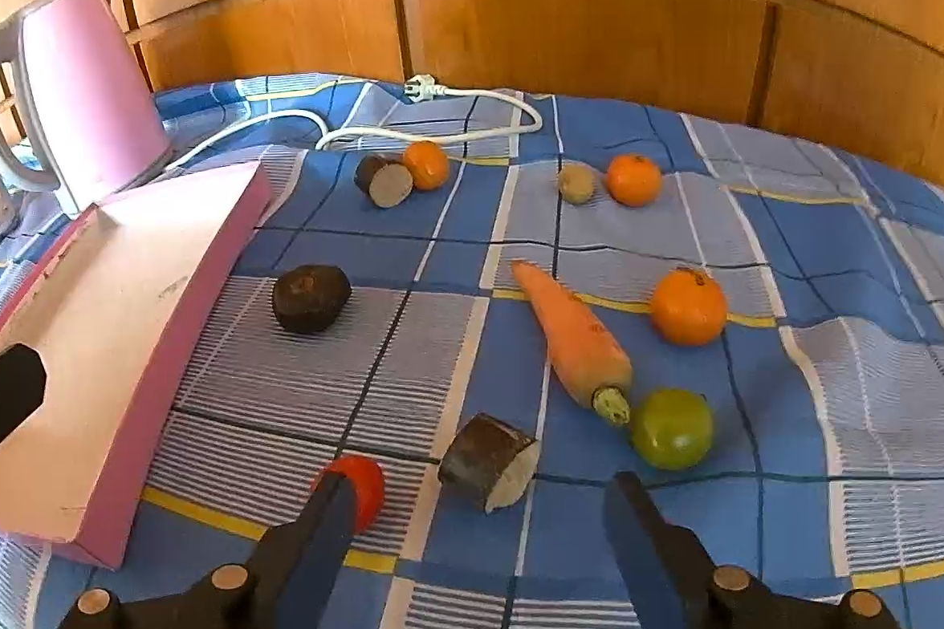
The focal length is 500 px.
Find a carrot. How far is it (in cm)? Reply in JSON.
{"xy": [593, 367], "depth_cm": 19.5}
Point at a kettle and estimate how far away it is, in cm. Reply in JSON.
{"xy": [85, 107], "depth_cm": 30.8}
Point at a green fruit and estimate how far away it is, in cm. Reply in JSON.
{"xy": [673, 422], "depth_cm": 17.2}
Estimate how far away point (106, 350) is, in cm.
23.7
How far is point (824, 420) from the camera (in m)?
0.182
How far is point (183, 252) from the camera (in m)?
0.298
